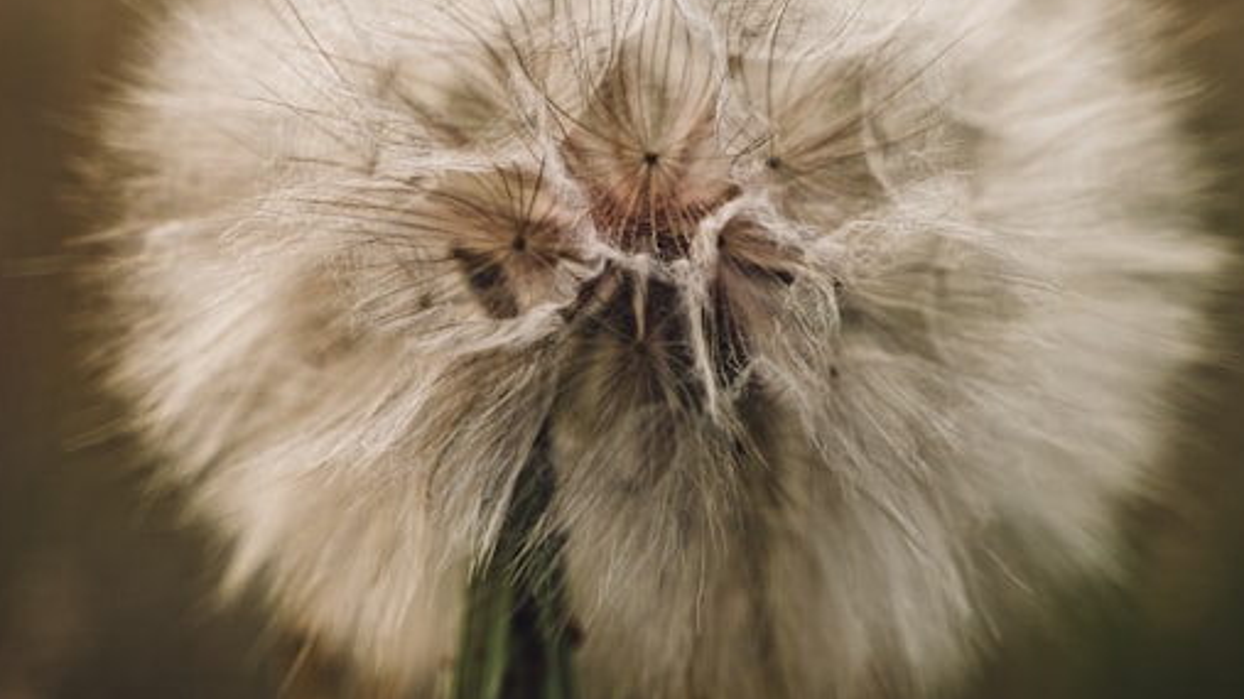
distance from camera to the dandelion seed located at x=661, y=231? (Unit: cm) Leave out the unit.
8.8
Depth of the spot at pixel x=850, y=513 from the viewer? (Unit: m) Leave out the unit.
0.087
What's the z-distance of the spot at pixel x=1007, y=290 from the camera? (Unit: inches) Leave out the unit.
3.6
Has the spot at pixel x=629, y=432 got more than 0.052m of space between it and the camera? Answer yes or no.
yes
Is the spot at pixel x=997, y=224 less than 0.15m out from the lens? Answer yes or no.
yes
